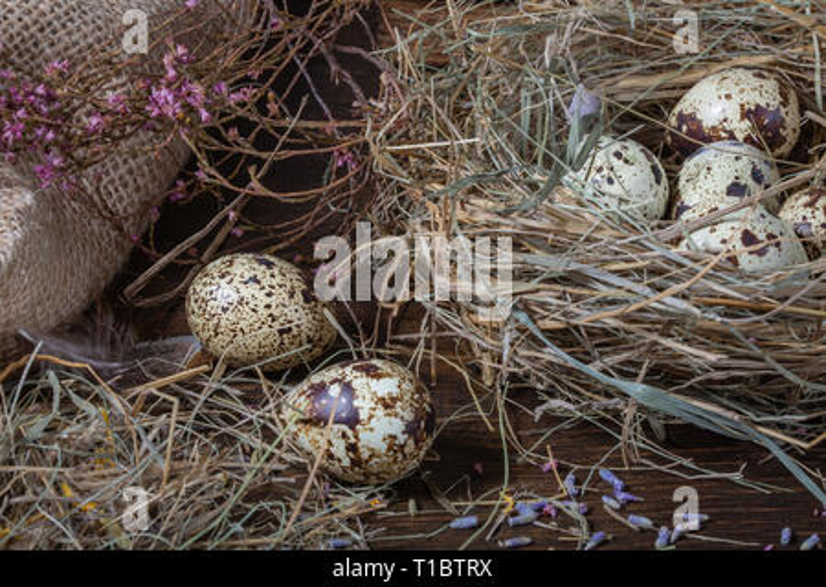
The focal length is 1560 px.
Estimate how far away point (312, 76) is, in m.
0.503
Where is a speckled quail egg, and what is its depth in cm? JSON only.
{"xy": [364, 420], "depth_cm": 33.8}
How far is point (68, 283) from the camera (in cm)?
39.7
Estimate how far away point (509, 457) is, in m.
0.360
